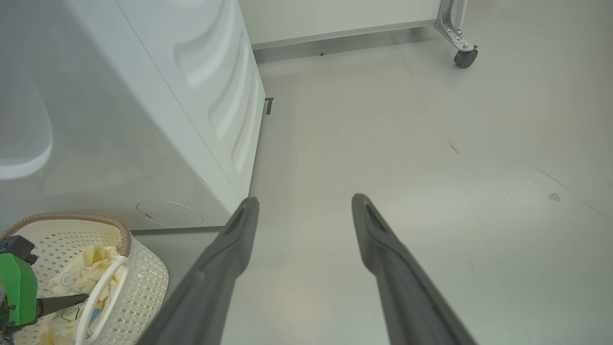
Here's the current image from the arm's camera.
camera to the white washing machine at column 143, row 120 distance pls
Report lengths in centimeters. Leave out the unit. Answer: 23.8
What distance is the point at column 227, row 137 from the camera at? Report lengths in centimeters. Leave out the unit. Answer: 41.3
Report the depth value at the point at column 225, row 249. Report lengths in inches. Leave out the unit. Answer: 3.2
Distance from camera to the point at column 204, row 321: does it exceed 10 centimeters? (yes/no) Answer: No.
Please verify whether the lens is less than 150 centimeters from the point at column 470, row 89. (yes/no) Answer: Yes.
